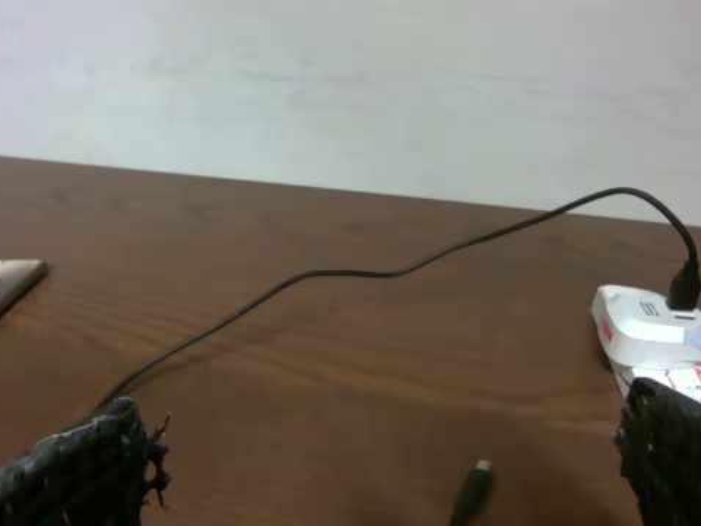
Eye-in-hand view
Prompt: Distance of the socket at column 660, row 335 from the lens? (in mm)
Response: Around 296 millimeters

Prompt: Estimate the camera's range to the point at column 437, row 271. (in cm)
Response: Around 46.1 centimeters

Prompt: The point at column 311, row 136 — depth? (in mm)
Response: Around 605 millimeters

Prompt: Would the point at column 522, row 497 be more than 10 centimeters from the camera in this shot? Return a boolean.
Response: True

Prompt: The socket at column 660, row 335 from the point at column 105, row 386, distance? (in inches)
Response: Around 14.7 inches

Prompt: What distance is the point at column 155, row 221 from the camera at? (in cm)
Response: Around 55.7 centimeters

